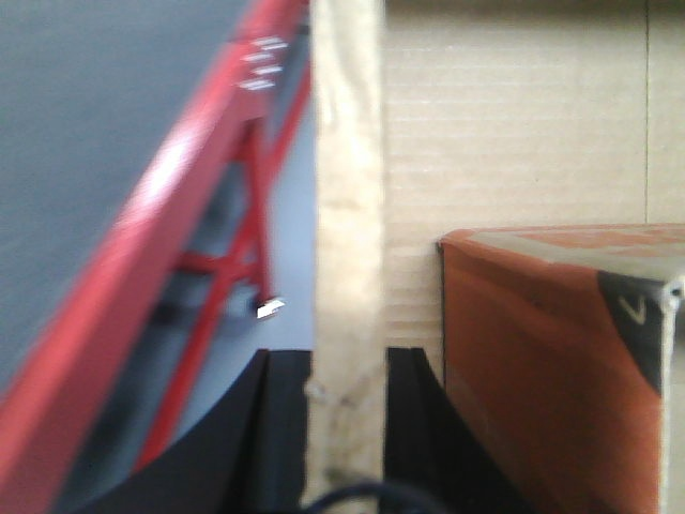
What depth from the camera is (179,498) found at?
6.5 cm

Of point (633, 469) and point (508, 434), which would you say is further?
point (508, 434)

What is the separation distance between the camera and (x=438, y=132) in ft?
0.819

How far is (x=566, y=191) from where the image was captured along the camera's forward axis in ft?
0.821

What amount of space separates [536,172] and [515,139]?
1.9cm

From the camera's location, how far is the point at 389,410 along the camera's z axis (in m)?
0.087

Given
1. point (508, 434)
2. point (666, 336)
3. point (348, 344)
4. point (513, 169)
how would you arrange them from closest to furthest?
point (348, 344) < point (666, 336) < point (508, 434) < point (513, 169)

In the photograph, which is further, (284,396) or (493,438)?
(493,438)

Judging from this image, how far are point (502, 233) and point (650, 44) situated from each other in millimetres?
127

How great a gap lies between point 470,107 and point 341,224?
0.187 metres

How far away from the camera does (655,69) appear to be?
10.01 inches

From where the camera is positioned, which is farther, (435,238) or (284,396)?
(435,238)

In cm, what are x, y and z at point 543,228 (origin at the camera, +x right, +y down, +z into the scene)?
(9.7, -0.2, 24.0)

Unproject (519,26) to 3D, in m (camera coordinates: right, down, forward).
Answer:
(0.089, -0.097, 0.248)

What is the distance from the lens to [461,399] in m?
0.240

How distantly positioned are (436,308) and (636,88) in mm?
142

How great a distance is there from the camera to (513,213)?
250mm

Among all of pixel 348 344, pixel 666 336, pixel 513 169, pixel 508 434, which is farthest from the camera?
pixel 513 169

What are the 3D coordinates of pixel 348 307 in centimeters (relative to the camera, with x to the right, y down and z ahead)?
(0.3, 1.1, 8.1)

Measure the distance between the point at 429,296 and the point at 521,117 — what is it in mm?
95

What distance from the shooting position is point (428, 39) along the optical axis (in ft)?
0.812

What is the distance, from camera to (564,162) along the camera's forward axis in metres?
0.251

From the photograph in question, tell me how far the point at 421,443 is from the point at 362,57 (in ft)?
0.197
